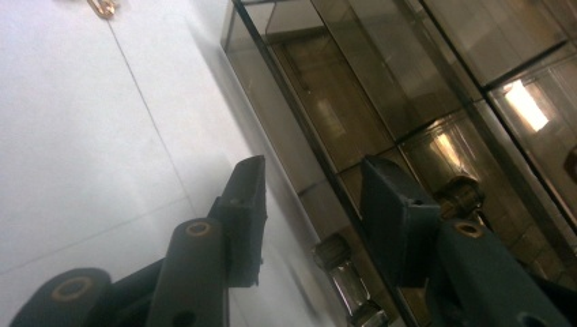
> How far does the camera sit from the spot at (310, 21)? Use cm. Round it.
~13 centimetres.
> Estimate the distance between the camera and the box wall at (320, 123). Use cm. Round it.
~14 centimetres.
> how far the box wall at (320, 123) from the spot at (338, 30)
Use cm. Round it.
~4 centimetres.
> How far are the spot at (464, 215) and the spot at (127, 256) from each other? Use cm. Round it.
~11 centimetres.
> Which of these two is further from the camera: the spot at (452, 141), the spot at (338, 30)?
The spot at (338, 30).
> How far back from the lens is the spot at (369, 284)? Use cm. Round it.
~10 centimetres.
